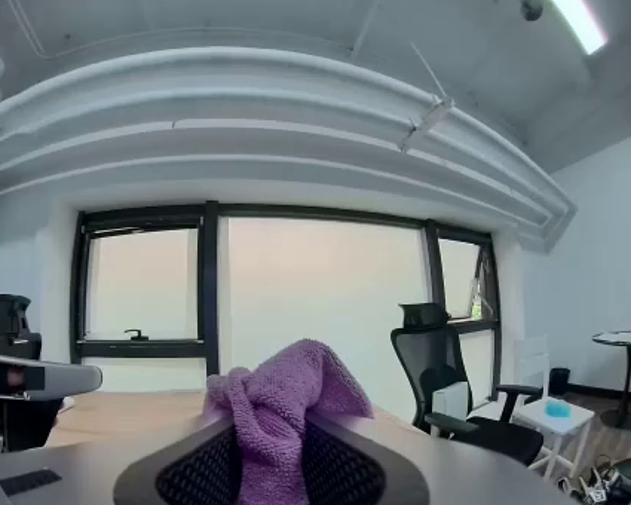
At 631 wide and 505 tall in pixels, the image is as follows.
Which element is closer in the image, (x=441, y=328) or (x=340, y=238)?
(x=441, y=328)

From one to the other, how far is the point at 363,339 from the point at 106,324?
168.5cm

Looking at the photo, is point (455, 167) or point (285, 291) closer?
point (285, 291)

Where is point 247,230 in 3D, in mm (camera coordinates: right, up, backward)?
(-440, 150, -1433)

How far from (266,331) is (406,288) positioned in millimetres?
1110

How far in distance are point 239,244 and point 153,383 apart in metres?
1.011

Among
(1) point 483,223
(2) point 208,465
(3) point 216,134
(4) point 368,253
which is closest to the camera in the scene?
(2) point 208,465

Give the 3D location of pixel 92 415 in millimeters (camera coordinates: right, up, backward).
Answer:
(-703, -487, -375)

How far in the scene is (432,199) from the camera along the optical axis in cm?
157.6

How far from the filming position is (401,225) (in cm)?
183.1

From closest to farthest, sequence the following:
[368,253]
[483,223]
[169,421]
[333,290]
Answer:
[169,421]
[333,290]
[368,253]
[483,223]

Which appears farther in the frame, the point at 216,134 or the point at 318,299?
the point at 318,299

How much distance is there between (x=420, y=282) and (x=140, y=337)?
203.9cm

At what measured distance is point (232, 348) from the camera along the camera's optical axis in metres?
1.178

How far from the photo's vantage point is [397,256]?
1764mm

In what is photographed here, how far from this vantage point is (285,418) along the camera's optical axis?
71 millimetres

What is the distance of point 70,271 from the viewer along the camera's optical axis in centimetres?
87.7

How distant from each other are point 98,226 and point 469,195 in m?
2.745

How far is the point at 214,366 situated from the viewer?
3.375ft

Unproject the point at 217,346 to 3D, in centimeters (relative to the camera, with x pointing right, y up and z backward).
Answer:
(-53.1, -50.6, -106.8)

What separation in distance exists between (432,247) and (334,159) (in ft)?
3.493

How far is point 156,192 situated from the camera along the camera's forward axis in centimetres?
108.9

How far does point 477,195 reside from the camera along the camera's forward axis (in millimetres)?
1820
